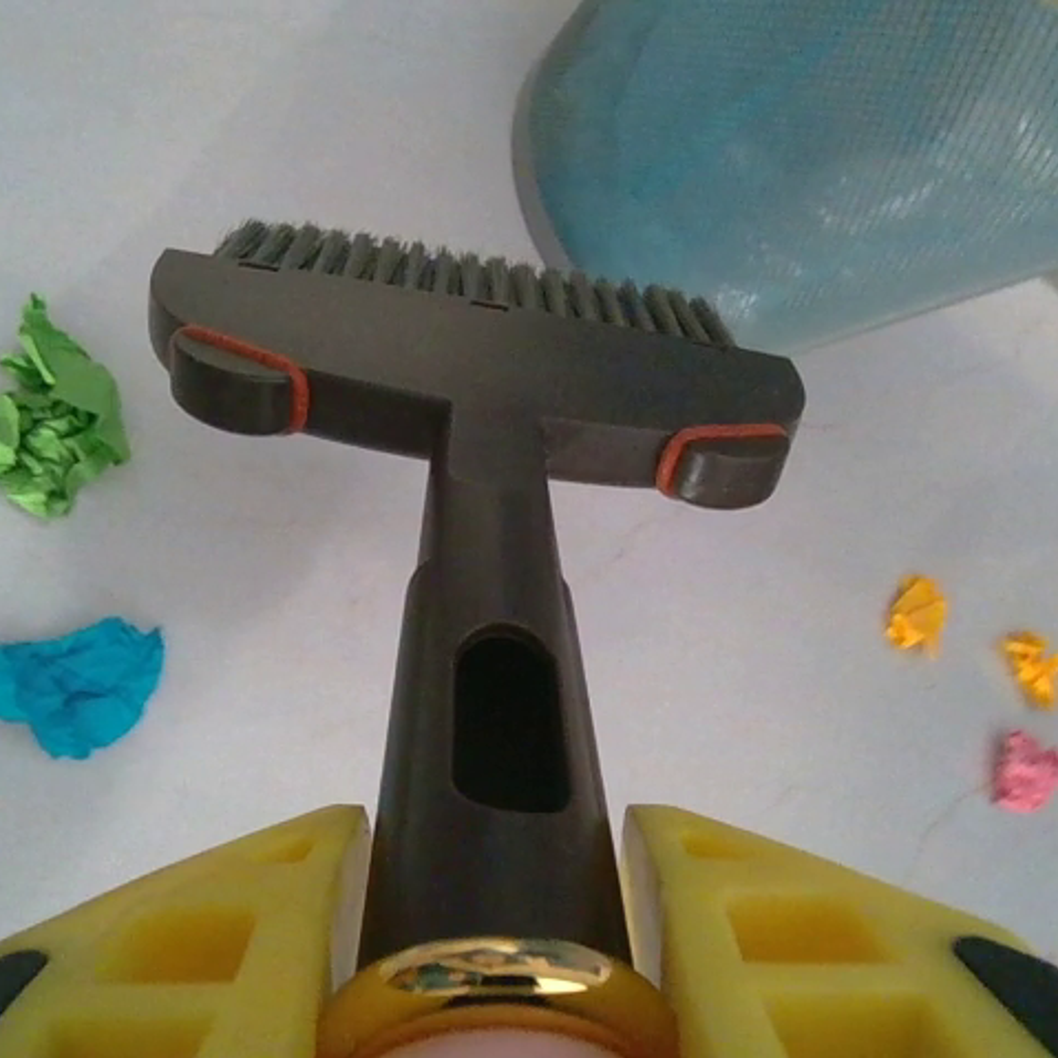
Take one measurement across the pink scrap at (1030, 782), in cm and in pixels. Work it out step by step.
Actual size: about 4.4 cm
Opposite edges: (1016, 812), (1046, 750)
Apparent size = sqrt((1046 - 1016)^2 + (812 - 750)^2) = 69 px
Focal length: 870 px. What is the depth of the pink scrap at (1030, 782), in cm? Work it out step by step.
Depth = focal length * actual size / apparent size = 870 * 4.4 / 69 = 55.5 cm
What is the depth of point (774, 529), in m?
0.492
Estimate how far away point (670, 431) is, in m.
0.170
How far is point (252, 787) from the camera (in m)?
0.336
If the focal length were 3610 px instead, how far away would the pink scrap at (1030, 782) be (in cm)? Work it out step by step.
Depth = focal length * actual size / apparent size = 3610 * 4.4 / 69 = 230.2 cm
